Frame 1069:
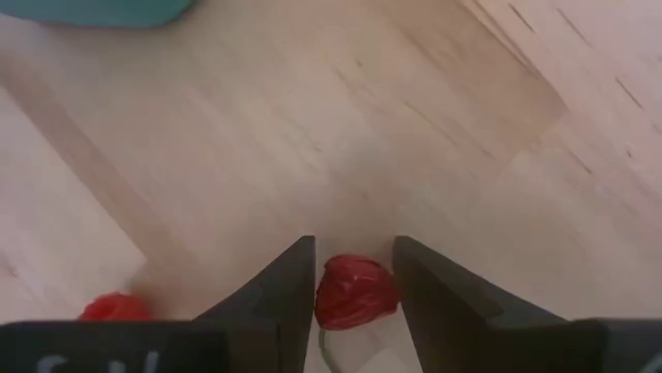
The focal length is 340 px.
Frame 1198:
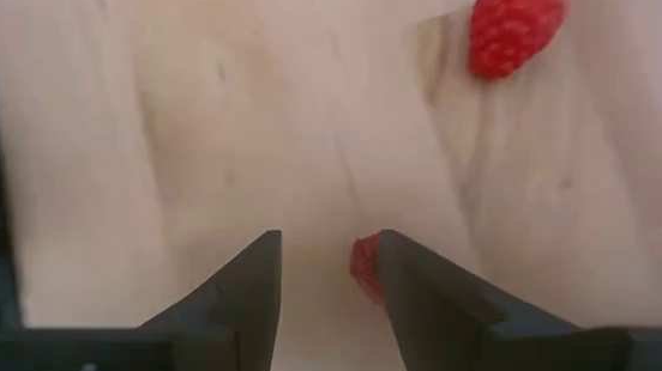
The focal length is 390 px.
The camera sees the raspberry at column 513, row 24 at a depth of 0.101 meters.
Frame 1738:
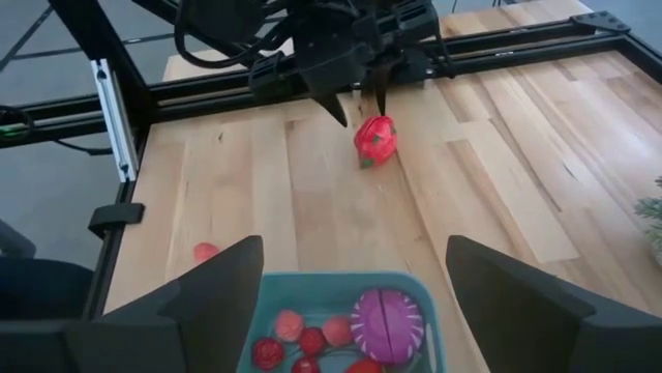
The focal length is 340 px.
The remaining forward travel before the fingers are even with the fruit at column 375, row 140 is 0.284 meters.
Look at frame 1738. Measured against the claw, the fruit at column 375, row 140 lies right.
